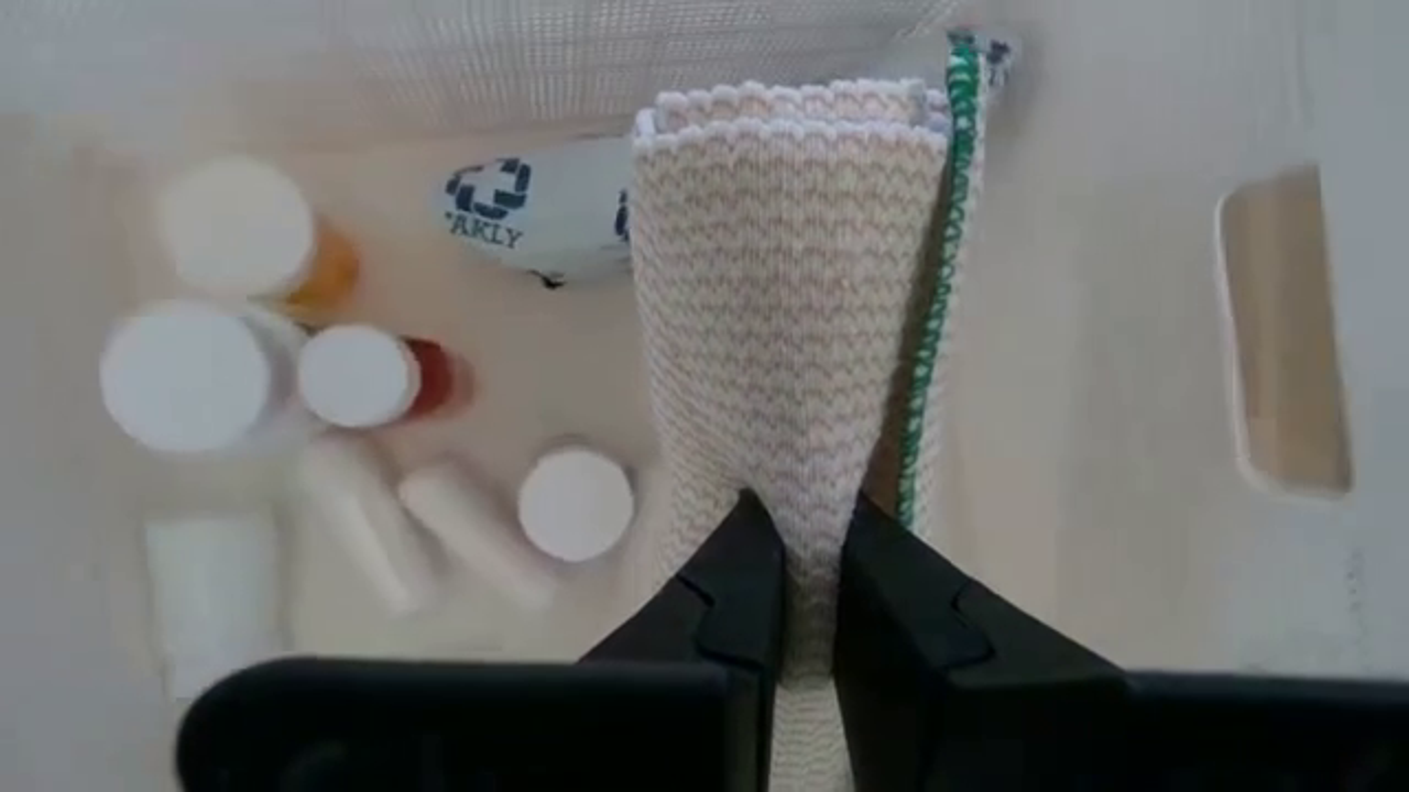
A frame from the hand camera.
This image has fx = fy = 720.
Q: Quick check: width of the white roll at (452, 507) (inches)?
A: 1.0 in
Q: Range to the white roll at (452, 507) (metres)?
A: 0.303 m
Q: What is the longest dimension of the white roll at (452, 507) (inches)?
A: 3.1 in
